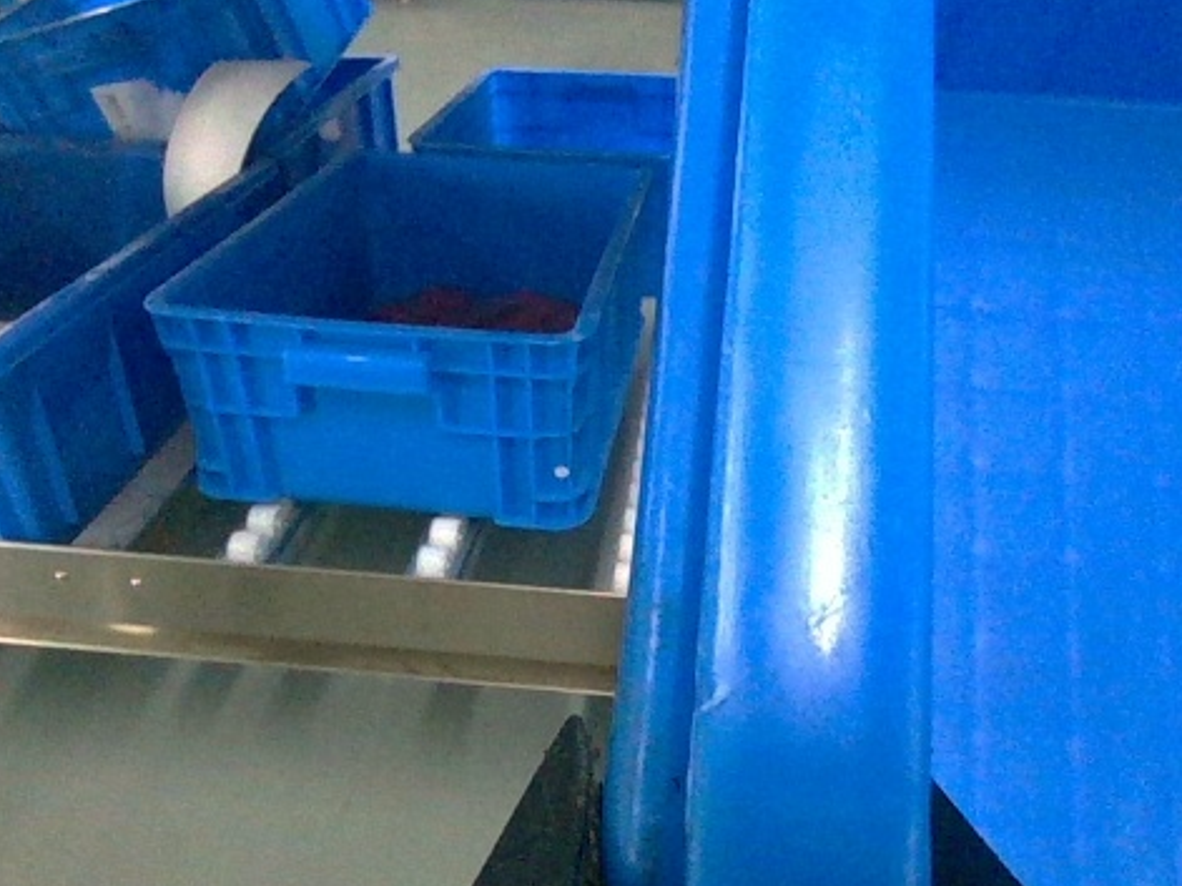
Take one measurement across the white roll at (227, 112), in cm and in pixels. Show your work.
Real span ≈ 18.6 cm
Edge pixels: (166, 207), (261, 61)
Span in the image = √((261 − 166)² + (207 − 61)²) = 174 px
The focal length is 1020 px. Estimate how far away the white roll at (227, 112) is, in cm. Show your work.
Depth = focal length × real span ÷ span in the image = 1020 × 18.6 ÷ 174 = 109.0 cm
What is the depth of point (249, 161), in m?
1.050
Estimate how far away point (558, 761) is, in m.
0.092
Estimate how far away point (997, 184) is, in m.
0.284
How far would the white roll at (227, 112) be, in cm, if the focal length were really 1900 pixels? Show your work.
Depth = focal length × real span ÷ span in the image = 1900 × 18.6 ÷ 174 = 203.1 cm
